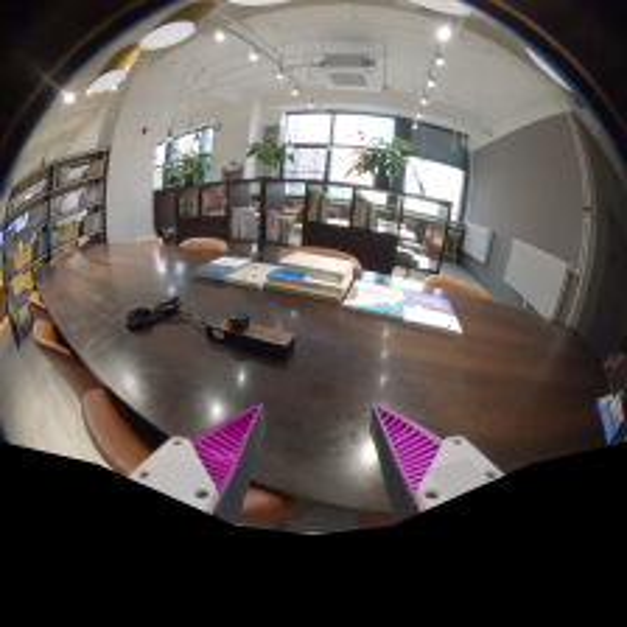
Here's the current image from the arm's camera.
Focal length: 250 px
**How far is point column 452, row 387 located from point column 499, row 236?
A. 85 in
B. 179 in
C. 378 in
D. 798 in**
B.

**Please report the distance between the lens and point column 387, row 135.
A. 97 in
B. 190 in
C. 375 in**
B.

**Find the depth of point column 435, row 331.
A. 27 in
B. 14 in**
A.

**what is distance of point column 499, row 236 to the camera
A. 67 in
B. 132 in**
B.

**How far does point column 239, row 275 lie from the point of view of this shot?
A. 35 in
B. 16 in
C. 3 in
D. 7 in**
A.

